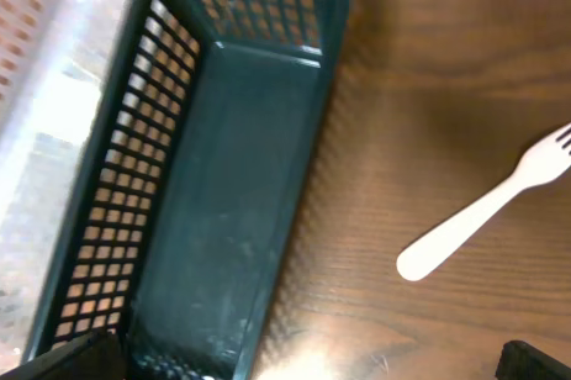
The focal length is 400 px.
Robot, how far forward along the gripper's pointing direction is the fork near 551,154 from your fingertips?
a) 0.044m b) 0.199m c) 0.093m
b
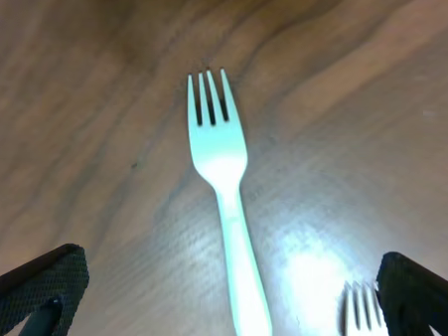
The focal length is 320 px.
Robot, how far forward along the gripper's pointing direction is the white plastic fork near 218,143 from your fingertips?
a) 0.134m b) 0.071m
b
